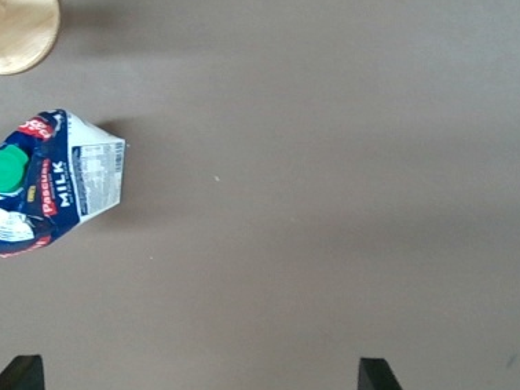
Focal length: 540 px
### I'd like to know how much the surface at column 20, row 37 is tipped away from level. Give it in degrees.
1°

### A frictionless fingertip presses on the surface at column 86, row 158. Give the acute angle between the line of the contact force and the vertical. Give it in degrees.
71°

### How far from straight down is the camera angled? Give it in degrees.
11°

